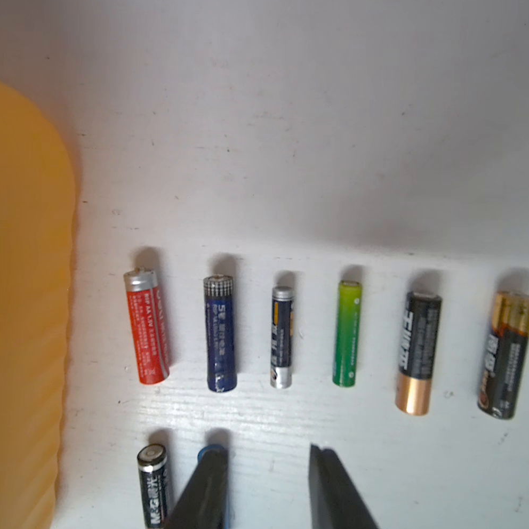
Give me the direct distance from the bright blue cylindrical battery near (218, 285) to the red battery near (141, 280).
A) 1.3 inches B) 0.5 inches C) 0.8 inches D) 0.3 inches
A
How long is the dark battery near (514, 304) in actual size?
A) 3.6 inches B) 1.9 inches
B
